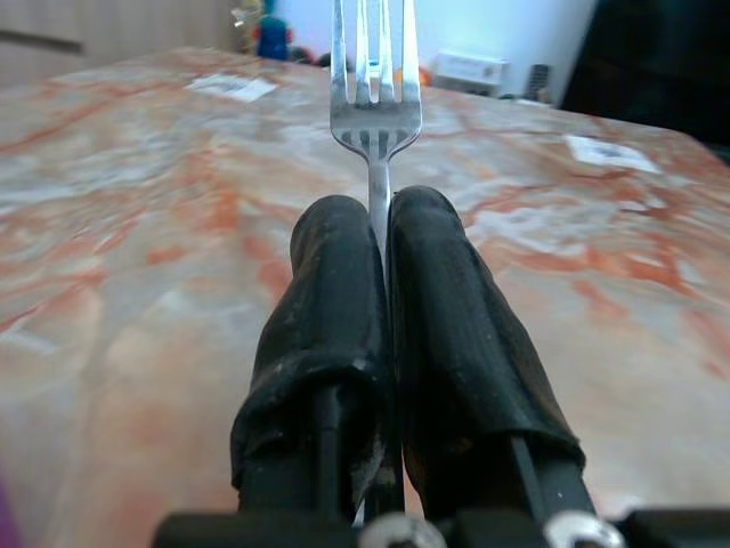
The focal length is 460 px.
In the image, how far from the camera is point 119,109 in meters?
0.522

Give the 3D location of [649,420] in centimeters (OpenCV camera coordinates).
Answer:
(14.6, 7.6, 23.0)

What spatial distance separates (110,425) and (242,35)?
1237mm

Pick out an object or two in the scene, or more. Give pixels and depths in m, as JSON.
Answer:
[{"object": "metal fork", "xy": [378, 119], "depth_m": 0.121}]

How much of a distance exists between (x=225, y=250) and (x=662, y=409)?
10.75 inches

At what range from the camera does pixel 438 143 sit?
1.805 ft

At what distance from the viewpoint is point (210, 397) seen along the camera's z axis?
0.691ft

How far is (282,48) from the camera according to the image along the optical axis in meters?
1.104

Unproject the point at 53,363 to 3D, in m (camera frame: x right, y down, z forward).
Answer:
(-0.146, 0.044, 0.217)

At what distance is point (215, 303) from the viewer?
0.264 meters

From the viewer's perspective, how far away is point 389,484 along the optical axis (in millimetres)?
79

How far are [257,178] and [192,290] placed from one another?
0.546 feet

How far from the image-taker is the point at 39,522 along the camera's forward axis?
160mm

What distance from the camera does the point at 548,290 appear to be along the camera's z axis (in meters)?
0.315

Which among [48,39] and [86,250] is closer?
[86,250]

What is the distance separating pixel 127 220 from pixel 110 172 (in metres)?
0.088

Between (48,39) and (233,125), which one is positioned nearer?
(233,125)

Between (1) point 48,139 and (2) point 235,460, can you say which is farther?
(1) point 48,139
